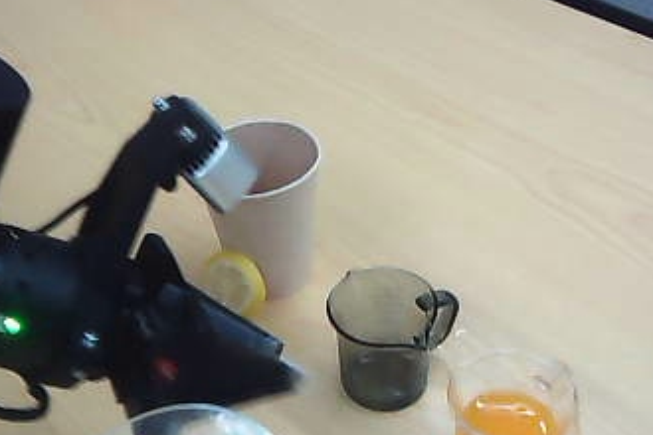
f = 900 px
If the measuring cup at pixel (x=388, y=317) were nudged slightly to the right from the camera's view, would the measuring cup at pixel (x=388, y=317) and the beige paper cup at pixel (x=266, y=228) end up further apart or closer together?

further apart

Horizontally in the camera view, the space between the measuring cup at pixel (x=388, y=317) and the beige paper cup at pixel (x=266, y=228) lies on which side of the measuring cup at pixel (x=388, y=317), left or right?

left

